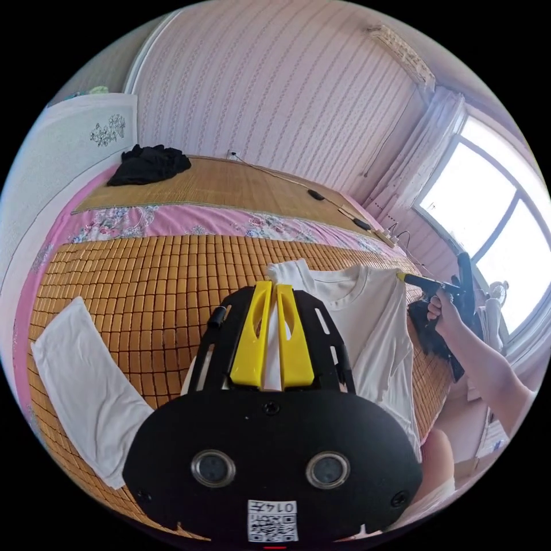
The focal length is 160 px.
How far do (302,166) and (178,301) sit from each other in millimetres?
1772

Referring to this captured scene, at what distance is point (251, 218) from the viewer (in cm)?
66.1

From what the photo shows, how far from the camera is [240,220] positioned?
62.9cm

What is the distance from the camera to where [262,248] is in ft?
1.827

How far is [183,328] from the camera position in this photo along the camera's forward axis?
0.302m

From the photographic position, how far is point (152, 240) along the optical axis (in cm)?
40.4

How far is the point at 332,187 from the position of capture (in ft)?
5.814

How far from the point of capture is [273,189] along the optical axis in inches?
38.84

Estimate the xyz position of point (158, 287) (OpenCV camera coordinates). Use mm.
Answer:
(-299, 18, 331)

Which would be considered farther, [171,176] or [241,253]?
[171,176]

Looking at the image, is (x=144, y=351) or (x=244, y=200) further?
(x=244, y=200)

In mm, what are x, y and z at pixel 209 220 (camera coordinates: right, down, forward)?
(-267, -228, 560)

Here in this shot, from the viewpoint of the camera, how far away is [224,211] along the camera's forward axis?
0.630 meters

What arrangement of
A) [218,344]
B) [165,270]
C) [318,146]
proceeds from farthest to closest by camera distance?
1. [318,146]
2. [165,270]
3. [218,344]

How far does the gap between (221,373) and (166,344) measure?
30.5cm

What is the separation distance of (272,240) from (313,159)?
1.458m

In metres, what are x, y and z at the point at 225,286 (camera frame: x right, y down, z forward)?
(-0.140, 0.017, 0.407)

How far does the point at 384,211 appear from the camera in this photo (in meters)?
1.799

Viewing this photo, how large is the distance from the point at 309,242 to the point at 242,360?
682mm

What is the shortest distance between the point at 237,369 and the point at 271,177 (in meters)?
1.403

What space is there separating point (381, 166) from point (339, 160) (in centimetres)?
73.1

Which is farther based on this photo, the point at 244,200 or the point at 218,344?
the point at 244,200

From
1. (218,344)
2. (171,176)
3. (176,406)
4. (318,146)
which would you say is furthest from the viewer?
(318,146)
